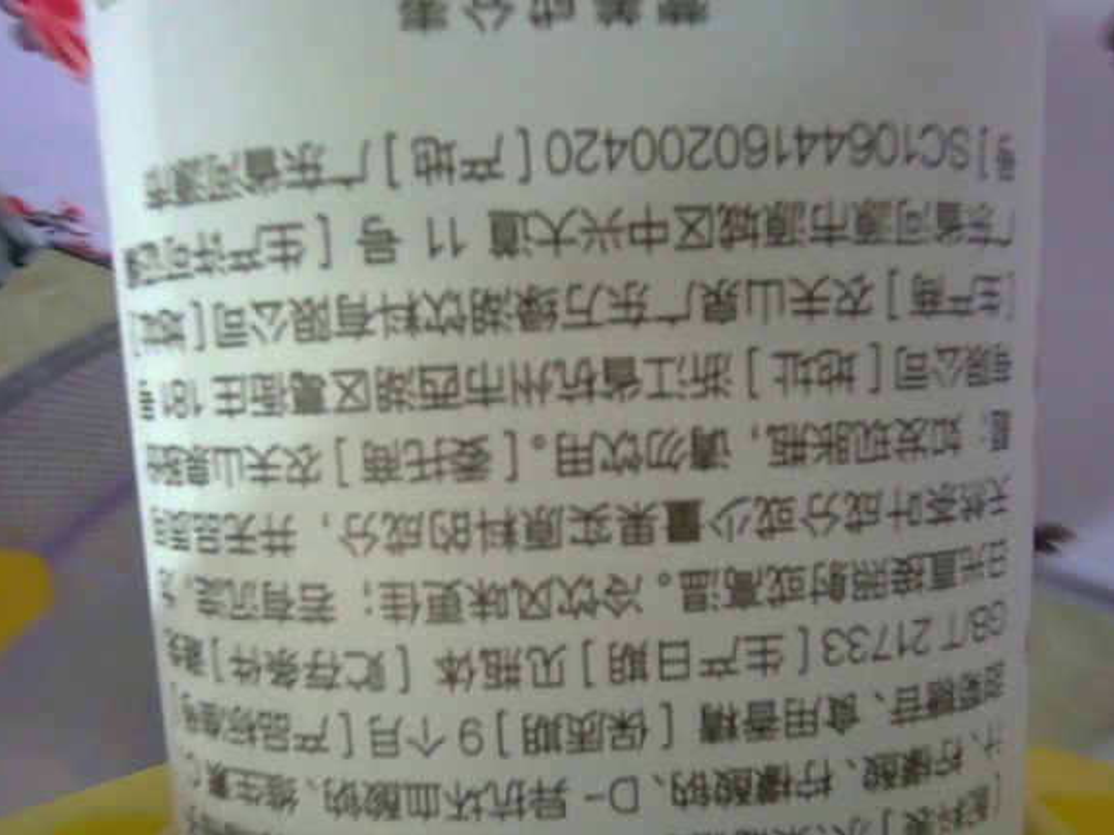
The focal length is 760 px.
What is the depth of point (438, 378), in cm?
5.3
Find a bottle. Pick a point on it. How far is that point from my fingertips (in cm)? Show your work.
Where the fingertips would meet: pixel (600, 761), depth ≈ 9.3 cm
Bottle: pixel (578, 340), depth ≈ 5.2 cm
Forward = object depth − fingertip depth = 5.2 − 9.3 = -4.1 cm
Right of the fingertips ≈ -0.2 cm
Down from the fingertips ≈ -4.5 cm
Distance = √(forward² + right² + down²) = √((-4.1)² + (-0.2)² + (-4.5)²) = 6.1 cm
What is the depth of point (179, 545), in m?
0.060
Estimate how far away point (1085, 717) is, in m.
0.449
